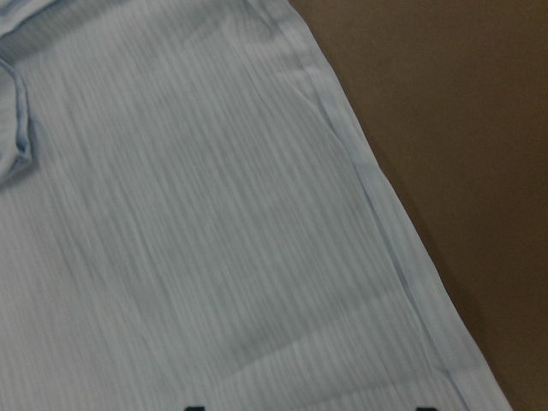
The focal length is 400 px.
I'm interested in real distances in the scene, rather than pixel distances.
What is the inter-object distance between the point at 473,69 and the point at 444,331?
0.128m

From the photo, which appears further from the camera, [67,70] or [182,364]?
[67,70]

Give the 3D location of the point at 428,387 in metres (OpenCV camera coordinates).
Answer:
(0.073, 0.087, 0.188)

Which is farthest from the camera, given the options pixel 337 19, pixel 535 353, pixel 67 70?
pixel 67 70

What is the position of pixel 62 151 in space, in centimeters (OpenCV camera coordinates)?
(-12.4, -3.1, 23.1)

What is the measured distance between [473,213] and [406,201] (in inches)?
1.25

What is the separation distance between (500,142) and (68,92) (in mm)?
236

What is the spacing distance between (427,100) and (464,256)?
7.8cm

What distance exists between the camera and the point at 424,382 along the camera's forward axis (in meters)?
0.188

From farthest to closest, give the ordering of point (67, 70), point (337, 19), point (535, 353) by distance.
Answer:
point (67, 70)
point (337, 19)
point (535, 353)

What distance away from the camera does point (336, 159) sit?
0.201 meters

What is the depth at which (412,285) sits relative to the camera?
19.0 centimetres

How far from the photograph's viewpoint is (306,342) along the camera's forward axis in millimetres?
197

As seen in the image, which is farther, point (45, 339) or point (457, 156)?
point (45, 339)

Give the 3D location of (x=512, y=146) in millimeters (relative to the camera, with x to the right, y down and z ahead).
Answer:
(114, -27, 189)

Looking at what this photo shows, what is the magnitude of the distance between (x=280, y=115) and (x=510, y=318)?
14.9cm

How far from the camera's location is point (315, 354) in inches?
7.70

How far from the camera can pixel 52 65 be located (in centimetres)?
23.5

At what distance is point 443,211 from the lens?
193 millimetres

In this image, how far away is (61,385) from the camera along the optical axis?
0.724 ft

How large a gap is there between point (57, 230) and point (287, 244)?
0.444 ft

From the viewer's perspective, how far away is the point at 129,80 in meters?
0.225
